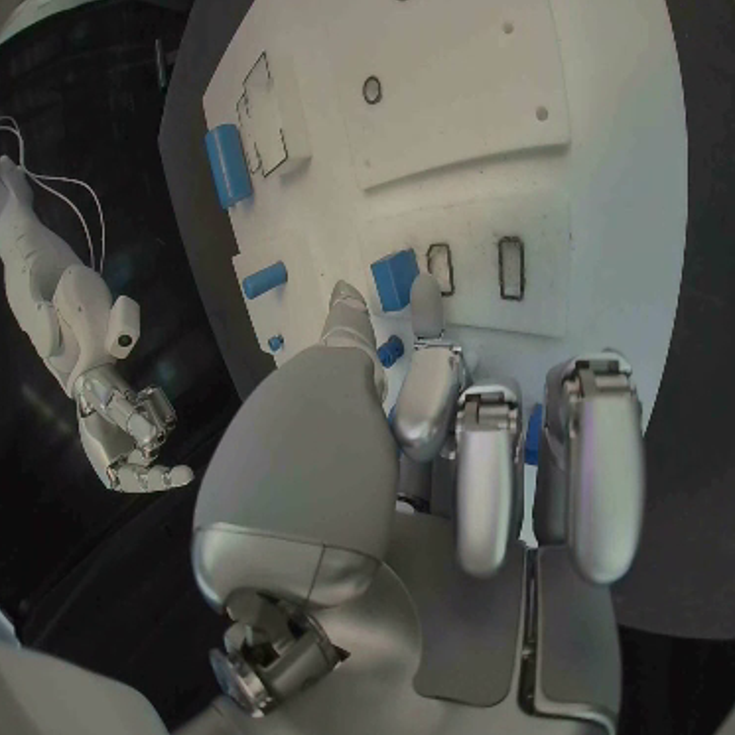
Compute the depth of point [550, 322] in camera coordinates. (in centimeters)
10.5
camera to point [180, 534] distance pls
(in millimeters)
611
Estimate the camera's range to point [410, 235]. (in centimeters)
13.1
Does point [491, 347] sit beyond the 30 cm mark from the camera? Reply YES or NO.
NO
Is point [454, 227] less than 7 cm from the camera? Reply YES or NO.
NO
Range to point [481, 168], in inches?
3.9
